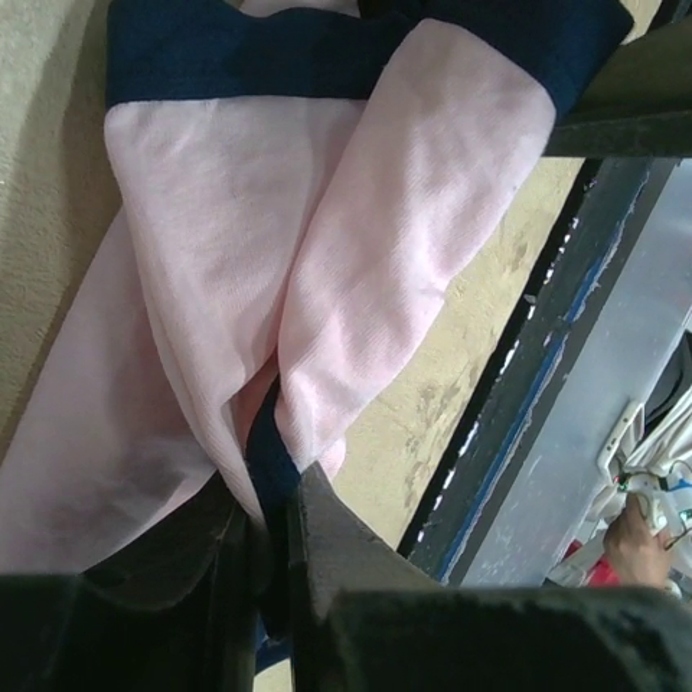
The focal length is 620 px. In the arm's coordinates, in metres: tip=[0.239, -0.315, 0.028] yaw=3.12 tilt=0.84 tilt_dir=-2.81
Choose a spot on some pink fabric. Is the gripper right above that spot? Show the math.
Pink fabric: at (315, 209)
Spot straight below the gripper: (230, 419)
Offset right in the picture ≈ -0.002 m
Offset up in the picture ≈ 0.064 m
Picture right, in the arm's axes = (cos(yaw), sin(yaw)) = (cos(3.12), sin(3.12)) = (-1.000, 0.022)
Picture up, in the arm's axes = (-sin(yaw), cos(yaw)) = (-0.022, -1.000)
Move = offset right × picture right + offset up × picture up = -0.002 × (-1.000, 0.022) + 0.064 × (-0.022, -1.000) = (0.001, -0.064) m
Goal = tip + move = (0.239, -0.315) + (0.001, -0.064) = (0.240, -0.379) m
Length of the move = √(0.001² + (-0.064)²) = 0.064 m
Lined up (within 0.02 m)? 0.064 ≥ 0.02, so no
